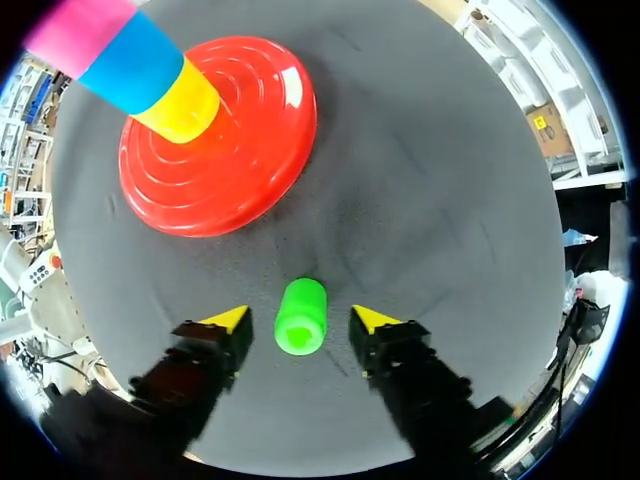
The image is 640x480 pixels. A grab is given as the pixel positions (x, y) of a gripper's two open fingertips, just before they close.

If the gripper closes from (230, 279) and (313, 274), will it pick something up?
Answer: No

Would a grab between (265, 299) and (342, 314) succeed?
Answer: Yes

